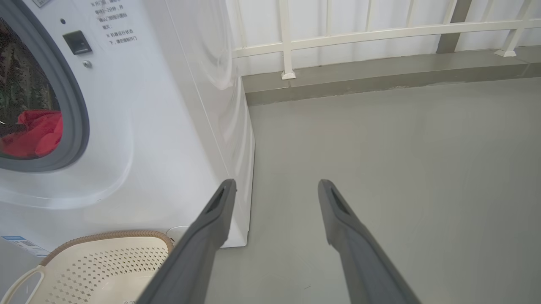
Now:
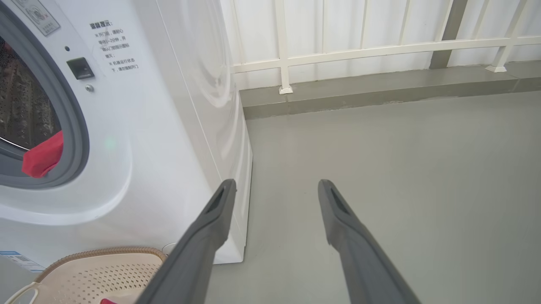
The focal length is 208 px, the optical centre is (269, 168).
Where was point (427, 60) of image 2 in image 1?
[435, 43]
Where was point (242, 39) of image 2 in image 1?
[244, 22]
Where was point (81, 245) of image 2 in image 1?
[85, 230]
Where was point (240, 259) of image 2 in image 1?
[243, 243]
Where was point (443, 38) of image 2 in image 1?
[451, 20]
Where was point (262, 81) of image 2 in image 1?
[264, 66]
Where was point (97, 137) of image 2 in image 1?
[97, 117]
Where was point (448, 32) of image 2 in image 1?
[457, 14]
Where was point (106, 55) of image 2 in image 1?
[103, 27]
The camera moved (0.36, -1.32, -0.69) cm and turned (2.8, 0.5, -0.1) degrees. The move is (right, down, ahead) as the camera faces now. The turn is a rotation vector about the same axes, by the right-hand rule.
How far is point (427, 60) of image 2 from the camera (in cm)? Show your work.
Same point in image 1: (435, 43)
Lens distortion: too large to triangulate
Depth ~ 121.0 cm
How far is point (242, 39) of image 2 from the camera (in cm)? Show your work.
Same point in image 1: (244, 22)
Lens distortion: small
Corrected for the turn = (244, 22) rotated by (-2.8, -0.5, 0.1) degrees = (243, 36)
Parallax in y = 36 - 39 = -3 px, too small to triangulate
Depth ~ 108.8 cm
